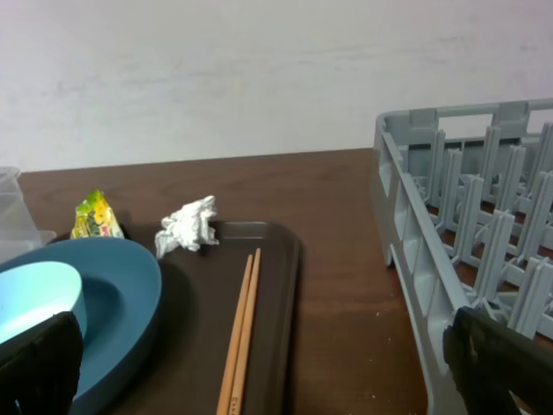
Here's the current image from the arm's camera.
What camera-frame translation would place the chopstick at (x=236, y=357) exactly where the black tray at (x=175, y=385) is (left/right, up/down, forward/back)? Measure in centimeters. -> Left by 4.4 cm; down by 1.6 cm; back by 1.0 cm.
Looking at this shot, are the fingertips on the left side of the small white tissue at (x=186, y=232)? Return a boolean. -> False
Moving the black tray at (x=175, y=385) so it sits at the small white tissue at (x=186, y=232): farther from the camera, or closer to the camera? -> Farther.
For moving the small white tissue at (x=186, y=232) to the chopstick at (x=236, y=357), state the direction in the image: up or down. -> Down.
